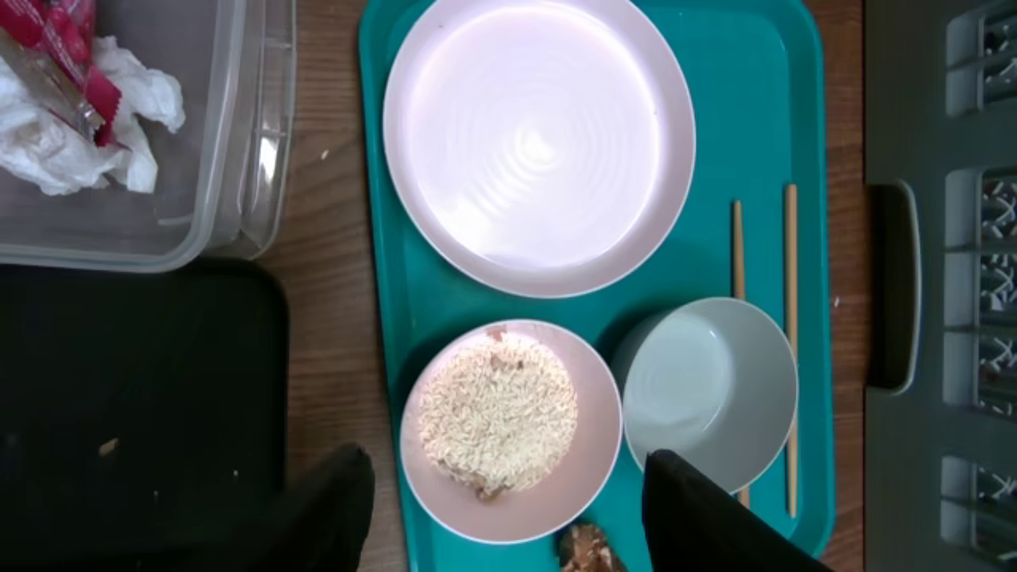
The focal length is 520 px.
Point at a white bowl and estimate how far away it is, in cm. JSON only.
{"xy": [525, 515], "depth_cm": 29.0}
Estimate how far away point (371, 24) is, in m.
0.276
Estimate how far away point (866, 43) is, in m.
0.373
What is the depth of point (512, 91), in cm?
30.5
